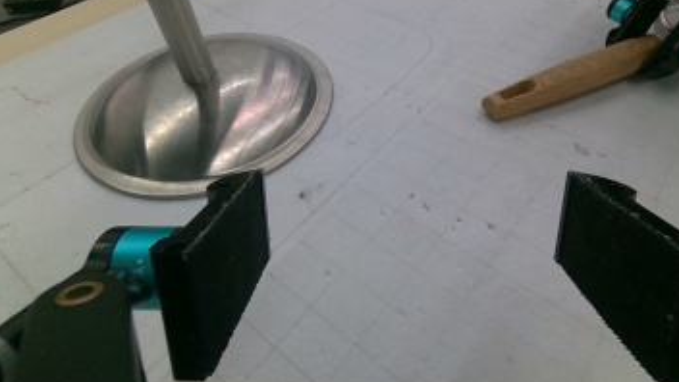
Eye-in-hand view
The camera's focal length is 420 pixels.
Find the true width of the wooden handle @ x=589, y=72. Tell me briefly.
It measures about 19 millimeters.
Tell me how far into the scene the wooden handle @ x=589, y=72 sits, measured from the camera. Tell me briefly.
Roughly 242 millimeters.
